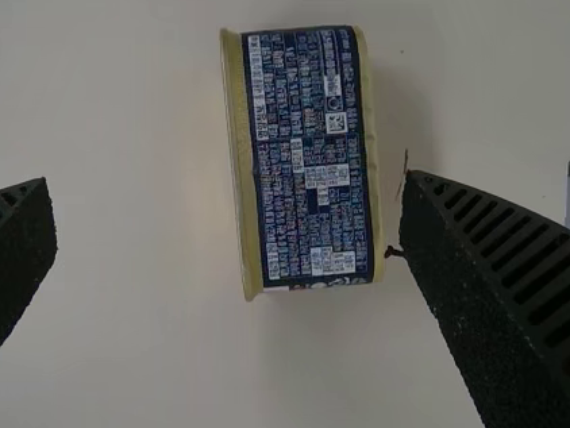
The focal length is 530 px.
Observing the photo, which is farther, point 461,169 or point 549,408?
point 461,169

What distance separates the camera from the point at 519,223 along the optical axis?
0.10 m

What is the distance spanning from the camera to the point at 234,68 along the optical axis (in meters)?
0.18

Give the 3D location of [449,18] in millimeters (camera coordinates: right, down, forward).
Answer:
(72, -86, 233)

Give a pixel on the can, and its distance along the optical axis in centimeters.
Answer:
(308,155), 18.6 centimeters

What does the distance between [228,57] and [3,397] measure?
199mm

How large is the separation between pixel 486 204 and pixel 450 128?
0.470ft

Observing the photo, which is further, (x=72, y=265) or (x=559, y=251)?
(x=72, y=265)

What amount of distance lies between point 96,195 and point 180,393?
0.10 m

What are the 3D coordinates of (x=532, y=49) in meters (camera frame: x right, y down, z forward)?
(0.108, -0.072, 0.233)

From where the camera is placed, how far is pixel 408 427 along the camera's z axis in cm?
24.6

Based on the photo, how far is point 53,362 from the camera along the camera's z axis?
0.823 feet

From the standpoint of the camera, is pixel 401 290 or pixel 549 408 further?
pixel 401 290

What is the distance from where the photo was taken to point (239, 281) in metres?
0.24

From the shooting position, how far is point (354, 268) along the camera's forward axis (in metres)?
0.19

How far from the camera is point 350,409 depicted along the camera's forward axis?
0.25m

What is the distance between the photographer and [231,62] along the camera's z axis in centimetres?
18.4
